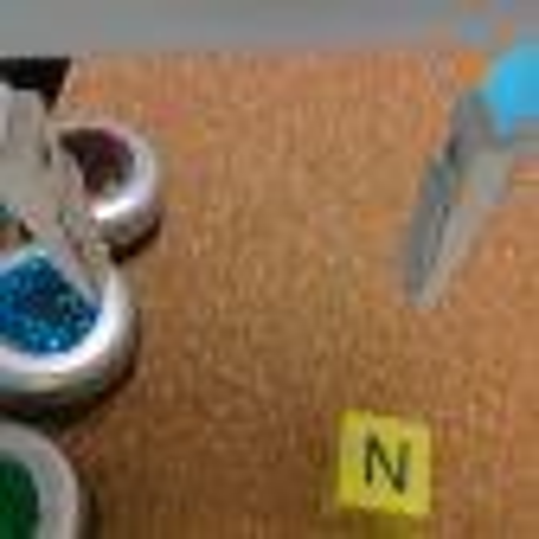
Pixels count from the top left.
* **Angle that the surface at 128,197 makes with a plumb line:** 67 degrees
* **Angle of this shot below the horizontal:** 59 degrees
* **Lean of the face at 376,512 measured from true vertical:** 3 degrees
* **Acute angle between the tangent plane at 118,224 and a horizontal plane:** 63 degrees
